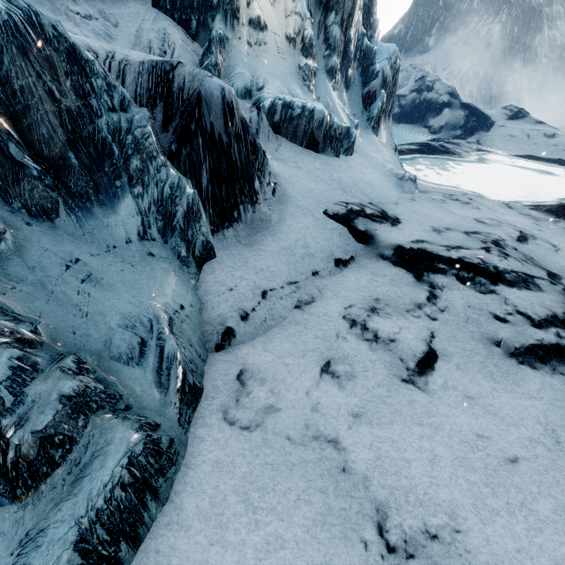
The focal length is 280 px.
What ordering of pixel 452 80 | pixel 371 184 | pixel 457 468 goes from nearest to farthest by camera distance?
pixel 457 468, pixel 371 184, pixel 452 80

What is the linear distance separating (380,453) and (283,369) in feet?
5.22

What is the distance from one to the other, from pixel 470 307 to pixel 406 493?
12.7ft

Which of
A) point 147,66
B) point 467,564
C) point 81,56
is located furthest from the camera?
point 147,66

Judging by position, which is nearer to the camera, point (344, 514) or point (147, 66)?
point (344, 514)

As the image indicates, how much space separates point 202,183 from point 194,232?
117 cm

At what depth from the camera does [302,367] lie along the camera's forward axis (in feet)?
13.8

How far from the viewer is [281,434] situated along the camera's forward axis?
343 centimetres

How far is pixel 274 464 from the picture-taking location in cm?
318

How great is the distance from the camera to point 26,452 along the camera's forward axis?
212 centimetres

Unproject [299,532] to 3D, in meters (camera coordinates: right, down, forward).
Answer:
(0.17, 2.42, 2.73)

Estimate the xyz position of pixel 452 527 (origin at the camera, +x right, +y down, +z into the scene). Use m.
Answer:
(1.71, 2.46, 2.84)

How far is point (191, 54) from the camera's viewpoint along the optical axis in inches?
375

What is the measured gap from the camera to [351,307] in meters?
5.34

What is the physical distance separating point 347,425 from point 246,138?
578 cm

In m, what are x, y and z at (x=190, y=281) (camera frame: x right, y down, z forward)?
(-1.46, -0.02, 4.47)

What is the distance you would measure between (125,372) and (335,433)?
100 inches

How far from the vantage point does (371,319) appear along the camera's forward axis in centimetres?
509

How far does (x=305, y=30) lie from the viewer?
11664 millimetres

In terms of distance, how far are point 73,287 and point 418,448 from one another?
14.6 feet

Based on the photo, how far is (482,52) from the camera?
6372cm

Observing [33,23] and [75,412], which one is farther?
[33,23]

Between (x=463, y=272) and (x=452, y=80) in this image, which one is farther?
(x=452, y=80)
